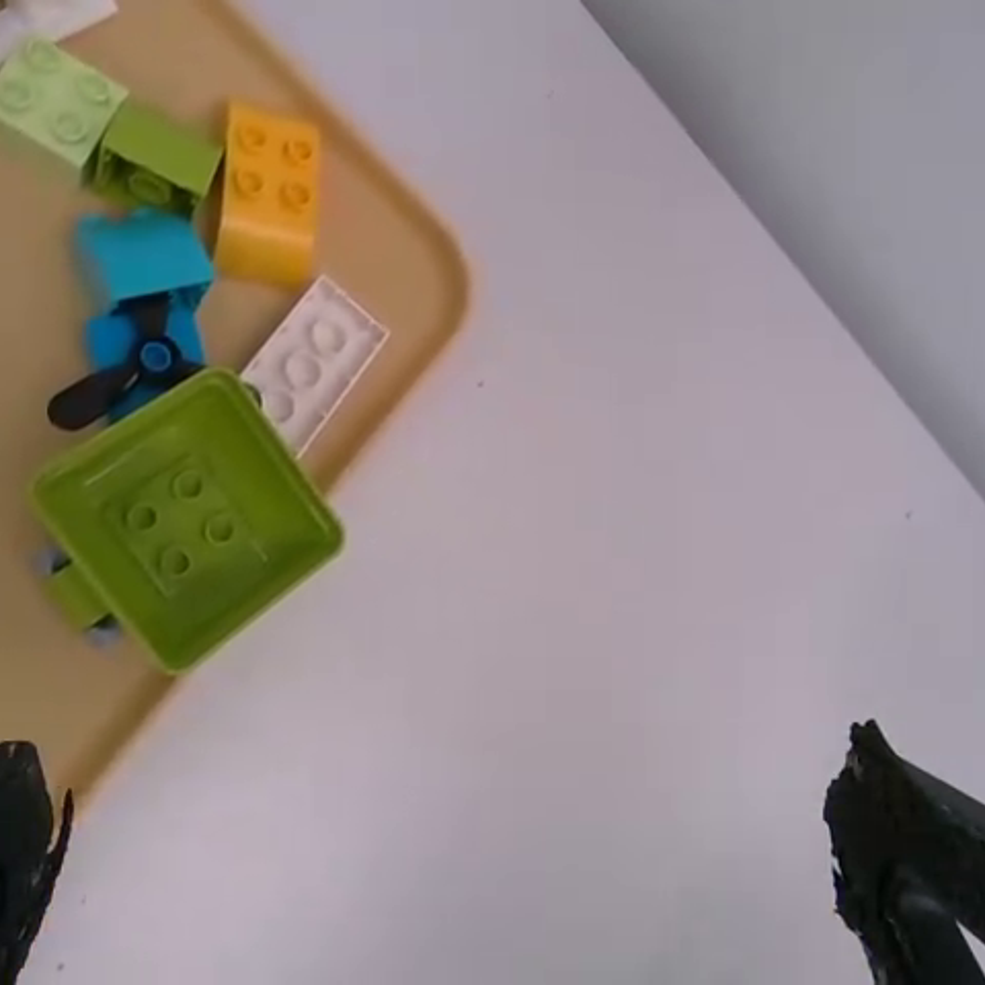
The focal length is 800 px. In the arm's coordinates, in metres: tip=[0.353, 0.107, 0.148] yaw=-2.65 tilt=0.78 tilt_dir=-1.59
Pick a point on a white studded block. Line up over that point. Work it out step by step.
White studded block: at (312, 368)
Spot straight below the gripper: (188, 715)
Offset right in the image ~ 0.033 m
Offset up in the image ~ 0.116 m
Image right, in the arm's axes = (cos(yaw), sin(yaw)) = (cos(-2.65), sin(-2.65)) = (-0.882, -0.472)
Image up, in the arm's axes = (-sin(yaw), cos(yaw)) = (0.472, -0.882)
Move = offset right * image right + offset up * image up = 0.033 * (-0.882, -0.472) + 0.116 * (0.472, -0.882) = (0.026, -0.118) m
Goal = tip + move = (0.353, 0.107) + (0.026, -0.118) = (0.379, -0.011) m
Length of the move = sqrt(0.026**2 + (-0.118)**2) = 0.121 m
Already lined up (within 0.02 m)? 0.121 >= 0.02, so no
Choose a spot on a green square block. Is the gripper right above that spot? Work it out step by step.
Green square block: at (183, 526)
Spot straight below the gripper: (188, 715)
Offset right in the image ~ -0.009 m
Offset up in the image ~ 0.056 m
Image right, in the arm's axes = (cos(yaw), sin(yaw)) = (cos(-2.65), sin(-2.65)) = (-0.882, -0.472)
Image up, in the arm's axes = (-sin(yaw), cos(yaw)) = (0.472, -0.882)
Move = offset right * image right + offset up * image up = -0.009 * (-0.882, -0.472) + 0.056 * (0.472, -0.882) = (0.034, -0.045) m
Goal = tip + move = (0.353, 0.107) + (0.034, -0.045) = (0.387, 0.062) m
Length of the move = sqrt(0.034**2 + (-0.045)**2) = 0.056 m
Lined up (within 0.02 m)? 0.056 >= 0.02, so no
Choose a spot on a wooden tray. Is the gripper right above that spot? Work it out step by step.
Wooden tray: at (425, 218)
Spot straight below the gripper: (188, 715)
Offset right in the image ~ 0.075 m
Offset up in the image ~ 0.184 m
Image right, in the arm's axes = (cos(yaw), sin(yaw)) = (cos(-2.65), sin(-2.65)) = (-0.882, -0.472)
Image up, in the arm's axes = (-sin(yaw), cos(yaw)) = (0.472, -0.882)
Move = offset right * image right + offset up * image up = 0.075 * (-0.882, -0.472) + 0.184 * (0.472, -0.882) = (0.021, -0.198) m
Goal = tip + move = (0.353, 0.107) + (0.021, -0.198) = (0.374, -0.091) m
Length of the move = sqrt(0.021**2 + (-0.198)**2) = 0.199 m
Lined up (within 0.02 m)? 0.199 >= 0.02, so no
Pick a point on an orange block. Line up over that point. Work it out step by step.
Orange block: at (267, 198)
Spot straight below the gripper: (188, 715)
Offset right in the image ~ 0.011 m
Offset up in the image ~ 0.169 m
Image right, in the arm's axes = (cos(yaw), sin(yaw)) = (cos(-2.65), sin(-2.65)) = (-0.882, -0.472)
Image up, in the arm's axes = (-sin(yaw), cos(yaw)) = (0.472, -0.882)
Move = offset right * image right + offset up * image up = 0.011 * (-0.882, -0.472) + 0.169 * (0.472, -0.882) = (0.070, -0.154) m
Goal = tip + move = (0.353, 0.107) + (0.070, -0.154) = (0.423, -0.047) m
Length of the move = sqrt(0.070**2 + (-0.154)**2) = 0.169 m
Already lined up (within 0.02 m)? 0.169 >= 0.02, so no
